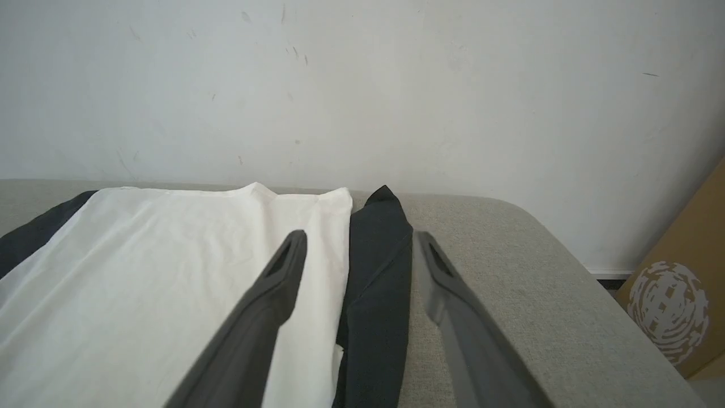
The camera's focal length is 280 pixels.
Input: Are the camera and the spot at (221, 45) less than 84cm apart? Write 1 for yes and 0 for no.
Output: 1
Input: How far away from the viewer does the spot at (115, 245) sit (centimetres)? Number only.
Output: 30.9
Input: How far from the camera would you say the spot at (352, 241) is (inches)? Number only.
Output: 13.5
